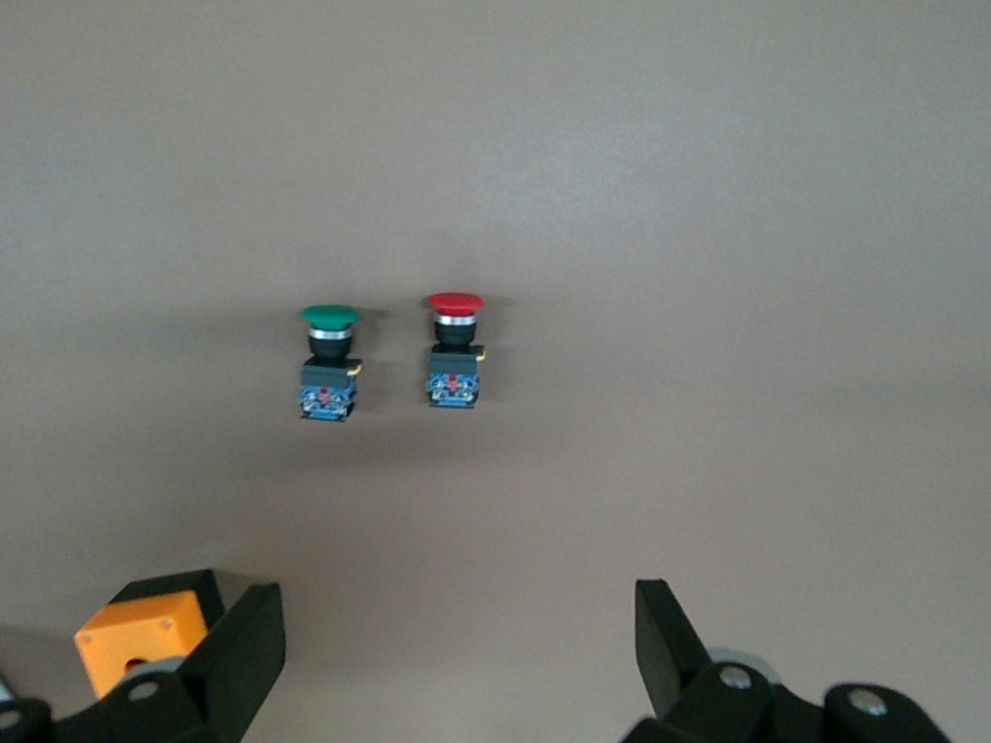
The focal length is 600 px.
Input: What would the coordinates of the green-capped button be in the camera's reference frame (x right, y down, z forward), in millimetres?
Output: (-121, -39, 408)
